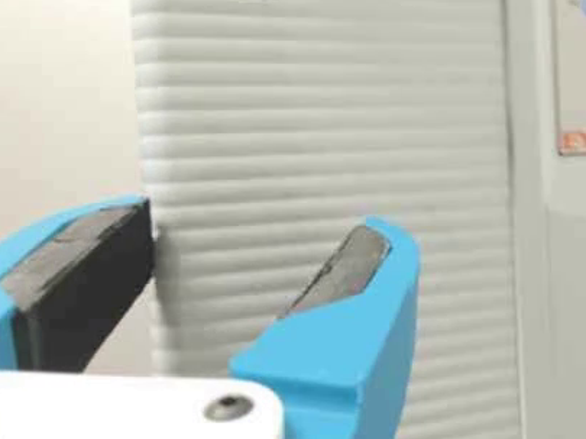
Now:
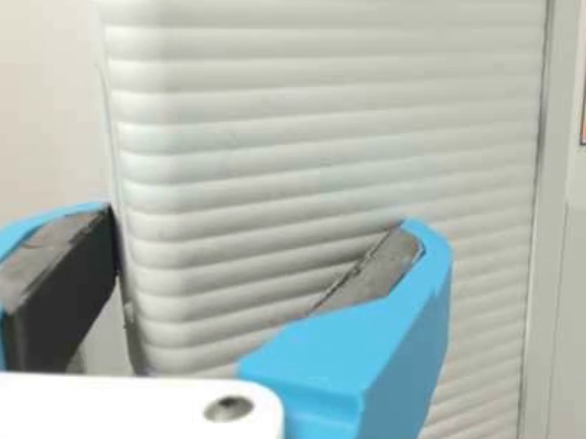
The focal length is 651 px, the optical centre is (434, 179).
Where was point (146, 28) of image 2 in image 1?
[154, 40]
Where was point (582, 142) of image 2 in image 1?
[560, 153]
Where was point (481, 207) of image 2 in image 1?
[455, 204]
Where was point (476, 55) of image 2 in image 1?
[438, 68]
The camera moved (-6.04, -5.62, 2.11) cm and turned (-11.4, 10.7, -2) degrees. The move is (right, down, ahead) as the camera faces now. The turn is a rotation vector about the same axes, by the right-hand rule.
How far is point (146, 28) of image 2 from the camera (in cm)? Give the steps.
Match in image 1: (154, 40)
Lens distortion: small
Corrected for the turn = (154, 40) rotated by (11.4, -10.7, 2) degrees = (-24, -143)
Parallax in y = -143 − 28 = -171 px
Pixels from centre = -143 − 179 = -322 px
Depth = (focal length × move down − pixels from centre × move ahead) ÷ parallax = (651 × (-5.62) − (-322) × 2.11) ÷ (-171) = (-3658.62 − (-679.42)) ÷ (-171) = -2979.2 ÷ (-171) = 17.4 cm
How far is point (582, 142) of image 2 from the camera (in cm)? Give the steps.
Match in image 1: (560, 153)
Lens distortion: small
Corrected for the turn = (560, 153) rotated by (11.4, -10.7, 2) degrees = (441, 24)
Parallax in x = 441 − 582 = -141 px
Pixels from centre = 441 − 434 = 7 px
Depth = (focal length × move right − pixels from centre × move ahead) ÷ parallax = (651 × (-6.04) − 7 × 2.11) ÷ (-141) = (-3932.04 − 14.77) ÷ (-141) = -3946.81 ÷ (-141) = 28.0 cm
